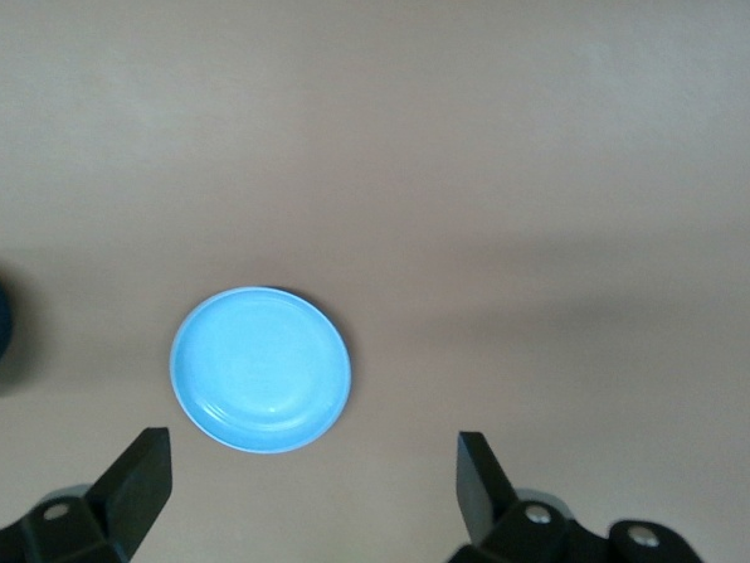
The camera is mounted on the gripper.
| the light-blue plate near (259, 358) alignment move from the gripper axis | left by 88 millimetres, down by 93 millimetres |
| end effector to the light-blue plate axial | 379 millimetres |
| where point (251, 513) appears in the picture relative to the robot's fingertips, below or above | below |
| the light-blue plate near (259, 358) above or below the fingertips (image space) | above |
